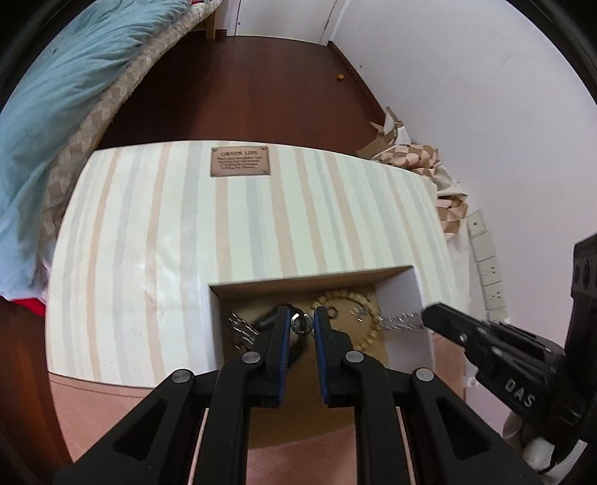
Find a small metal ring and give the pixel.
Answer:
(301, 323)

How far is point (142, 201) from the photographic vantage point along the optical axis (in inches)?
8.49

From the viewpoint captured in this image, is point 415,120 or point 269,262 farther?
point 415,120

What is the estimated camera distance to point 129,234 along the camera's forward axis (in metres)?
0.20

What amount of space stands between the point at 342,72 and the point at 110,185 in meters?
1.75

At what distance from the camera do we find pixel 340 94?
115.4 cm

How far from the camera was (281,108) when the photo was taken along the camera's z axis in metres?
0.97

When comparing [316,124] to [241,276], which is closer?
[241,276]

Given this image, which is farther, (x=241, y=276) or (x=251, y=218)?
(x=251, y=218)

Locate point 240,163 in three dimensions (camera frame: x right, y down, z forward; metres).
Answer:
(-0.074, -0.111, 0.263)

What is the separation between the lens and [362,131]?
1.06 m

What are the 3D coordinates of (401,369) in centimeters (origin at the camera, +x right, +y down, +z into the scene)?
(10.7, 12.3, 20.2)

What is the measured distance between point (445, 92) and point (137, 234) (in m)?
1.10

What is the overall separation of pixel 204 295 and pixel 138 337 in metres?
0.11

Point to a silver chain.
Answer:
[399, 321]

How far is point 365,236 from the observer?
27.3 cm

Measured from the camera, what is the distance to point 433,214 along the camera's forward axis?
32.5cm

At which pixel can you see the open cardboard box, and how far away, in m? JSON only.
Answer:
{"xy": [405, 295], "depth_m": 0.201}

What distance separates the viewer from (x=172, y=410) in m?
0.05

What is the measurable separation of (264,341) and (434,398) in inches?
2.89
